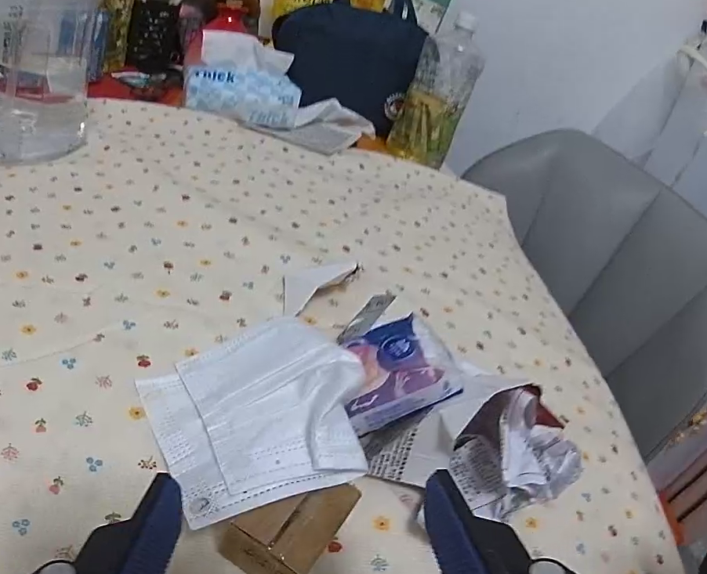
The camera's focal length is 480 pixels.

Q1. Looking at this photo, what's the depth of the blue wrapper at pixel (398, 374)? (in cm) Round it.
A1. 21

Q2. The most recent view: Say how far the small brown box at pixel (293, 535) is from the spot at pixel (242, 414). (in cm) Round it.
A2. 6

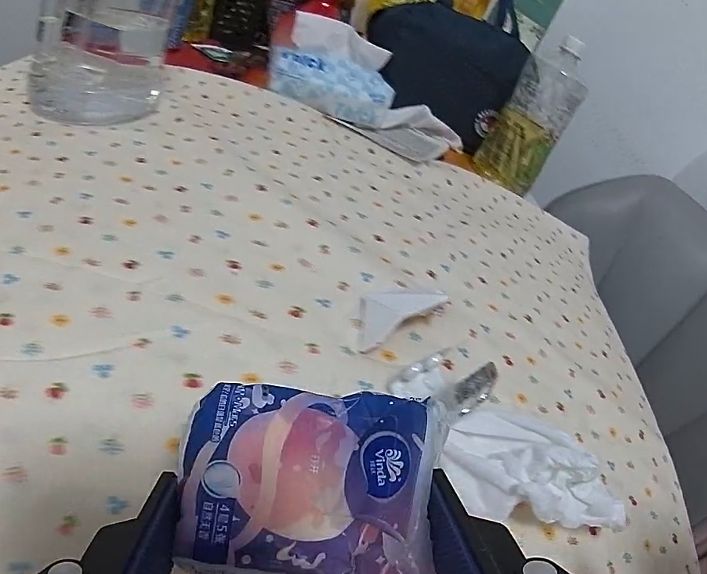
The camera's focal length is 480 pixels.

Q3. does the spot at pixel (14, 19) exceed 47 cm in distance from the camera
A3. yes

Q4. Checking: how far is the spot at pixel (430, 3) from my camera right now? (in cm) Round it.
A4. 57

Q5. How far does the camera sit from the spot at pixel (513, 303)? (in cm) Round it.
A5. 36

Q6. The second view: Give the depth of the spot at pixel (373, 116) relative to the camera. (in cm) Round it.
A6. 53

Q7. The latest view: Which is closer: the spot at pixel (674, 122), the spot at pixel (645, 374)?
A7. spot at pixel (645, 374)

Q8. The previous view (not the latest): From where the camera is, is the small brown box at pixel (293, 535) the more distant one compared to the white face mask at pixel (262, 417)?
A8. no

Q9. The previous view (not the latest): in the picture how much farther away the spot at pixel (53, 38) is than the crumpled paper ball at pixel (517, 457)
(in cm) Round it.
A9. 12

